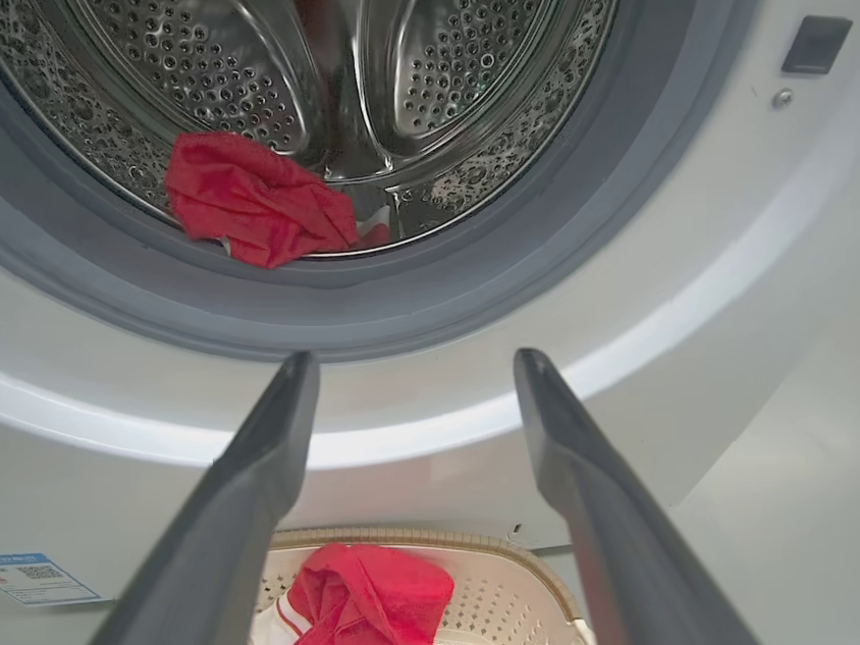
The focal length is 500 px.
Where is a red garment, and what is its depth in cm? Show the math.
Location: (370, 593)
Opposite edges: (287, 598), (449, 598)
Apparent size = 449 - 287 = 162 px
Physical size ≈ 11.3 cm
Depth = focal length · physical size / apparent size = 500 · 11.3 / 162 = 34.9 cm
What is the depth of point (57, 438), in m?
0.235
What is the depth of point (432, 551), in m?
0.342
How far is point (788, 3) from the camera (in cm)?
16.8
